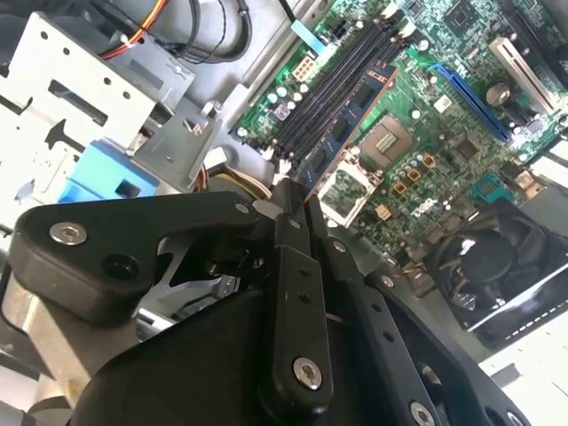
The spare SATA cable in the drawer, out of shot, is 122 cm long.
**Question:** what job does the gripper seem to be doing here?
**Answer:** It seems to be fitting or removing a memory stick on a computer motherboard.

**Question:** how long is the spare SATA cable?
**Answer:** 122 cm

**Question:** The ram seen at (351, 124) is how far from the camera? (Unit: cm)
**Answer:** 14.3

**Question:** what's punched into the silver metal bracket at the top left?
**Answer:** small round holes and slots

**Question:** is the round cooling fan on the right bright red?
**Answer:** no, it's black

